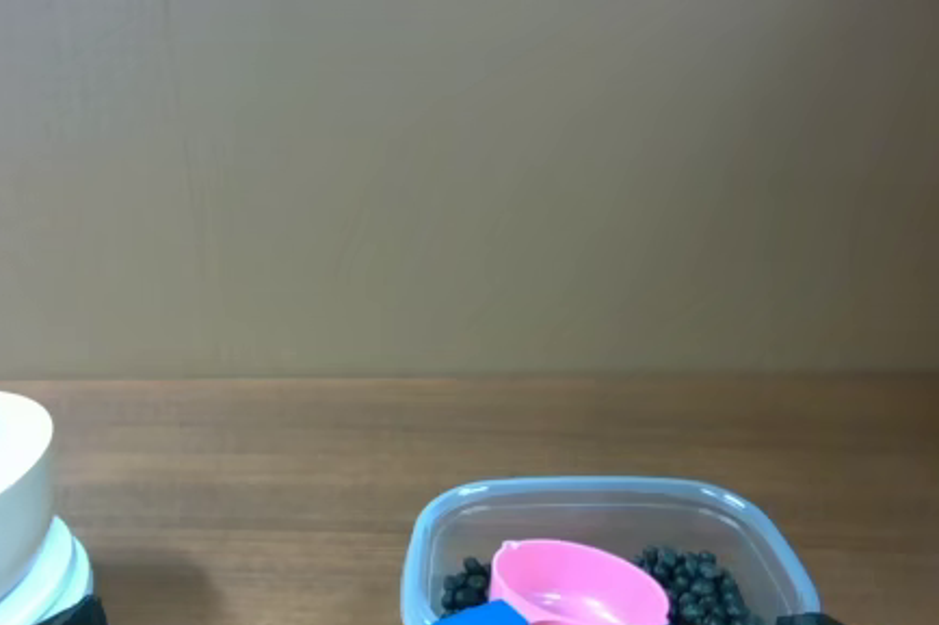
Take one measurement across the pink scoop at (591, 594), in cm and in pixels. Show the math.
True size ≈ 7.6 cm
Opposite edges: (490, 594), (665, 594)
Size in pixels = 665 - 490 = 175 px
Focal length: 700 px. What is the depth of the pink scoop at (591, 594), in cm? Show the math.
Distance = focal length · true size / size in pixels = 700 · 7.6 / 175 = 30.4 cm
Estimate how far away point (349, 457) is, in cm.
51.5
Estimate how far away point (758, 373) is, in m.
0.635
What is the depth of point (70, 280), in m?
0.618
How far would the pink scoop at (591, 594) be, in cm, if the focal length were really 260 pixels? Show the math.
Distance = focal length · true size / size in pixels = 260 · 7.6 / 175 = 11.3 cm
